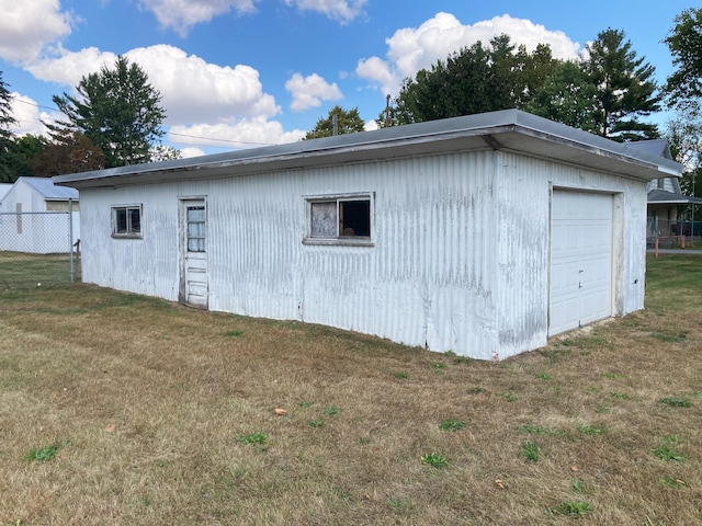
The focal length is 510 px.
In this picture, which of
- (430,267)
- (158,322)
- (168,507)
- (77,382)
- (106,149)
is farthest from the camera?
(106,149)

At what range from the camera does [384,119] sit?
3956 cm

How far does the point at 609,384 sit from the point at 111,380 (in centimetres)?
485

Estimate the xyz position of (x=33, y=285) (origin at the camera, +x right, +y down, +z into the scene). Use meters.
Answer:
(-7.71, 0.55, 12.32)

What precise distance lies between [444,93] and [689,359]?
23.9 metres

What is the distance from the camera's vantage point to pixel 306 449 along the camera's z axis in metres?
3.47

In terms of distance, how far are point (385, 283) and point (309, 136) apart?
3878 centimetres

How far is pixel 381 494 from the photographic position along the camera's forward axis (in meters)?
2.92

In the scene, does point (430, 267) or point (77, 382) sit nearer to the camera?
point (77, 382)

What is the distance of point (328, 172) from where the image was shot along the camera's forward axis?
7.21 meters

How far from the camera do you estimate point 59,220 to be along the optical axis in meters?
24.0

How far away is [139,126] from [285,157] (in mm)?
42785

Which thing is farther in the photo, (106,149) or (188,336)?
(106,149)

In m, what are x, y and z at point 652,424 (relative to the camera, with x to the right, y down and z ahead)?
(2.30, 1.24, 3.88)

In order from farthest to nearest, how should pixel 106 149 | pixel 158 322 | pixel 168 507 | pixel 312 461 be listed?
1. pixel 106 149
2. pixel 158 322
3. pixel 312 461
4. pixel 168 507

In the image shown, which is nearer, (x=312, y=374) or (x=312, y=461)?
(x=312, y=461)

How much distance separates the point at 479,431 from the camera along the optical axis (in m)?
3.79

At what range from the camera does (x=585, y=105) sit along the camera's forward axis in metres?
32.2

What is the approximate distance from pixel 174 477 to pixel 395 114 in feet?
124

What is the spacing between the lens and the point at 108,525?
2607 millimetres

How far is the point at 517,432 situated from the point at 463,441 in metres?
0.46

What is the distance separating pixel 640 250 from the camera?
9.09 m

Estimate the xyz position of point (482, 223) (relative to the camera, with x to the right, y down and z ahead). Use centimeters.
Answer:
(147, -45, 568)
